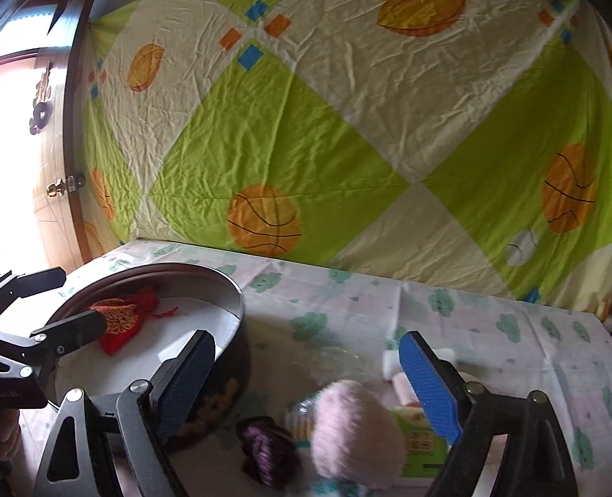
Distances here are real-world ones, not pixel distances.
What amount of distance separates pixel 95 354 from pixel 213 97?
1.454 feet

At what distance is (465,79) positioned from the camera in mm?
251

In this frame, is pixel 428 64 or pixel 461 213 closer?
pixel 428 64

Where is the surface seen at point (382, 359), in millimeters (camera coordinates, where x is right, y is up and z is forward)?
(86, -124, 259)

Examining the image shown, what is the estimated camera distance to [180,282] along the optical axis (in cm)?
34.9

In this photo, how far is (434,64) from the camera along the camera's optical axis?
257mm

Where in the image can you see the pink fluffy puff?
(355,428)

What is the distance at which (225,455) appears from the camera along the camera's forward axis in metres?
0.151

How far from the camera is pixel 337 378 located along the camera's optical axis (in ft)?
0.776

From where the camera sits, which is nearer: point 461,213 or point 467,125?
point 467,125

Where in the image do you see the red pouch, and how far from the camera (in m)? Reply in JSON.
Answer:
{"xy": [122, 320], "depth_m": 0.260}

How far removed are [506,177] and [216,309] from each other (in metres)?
0.482

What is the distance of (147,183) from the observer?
19.81 inches

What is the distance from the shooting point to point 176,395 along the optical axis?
0.220 feet

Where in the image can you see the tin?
(236, 297)

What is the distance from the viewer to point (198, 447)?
0.154 metres

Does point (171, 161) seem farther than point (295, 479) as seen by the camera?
Yes

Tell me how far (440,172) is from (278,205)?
0.264 meters

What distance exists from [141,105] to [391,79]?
520 millimetres

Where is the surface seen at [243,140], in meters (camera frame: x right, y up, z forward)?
(-0.104, 0.181, 0.394)
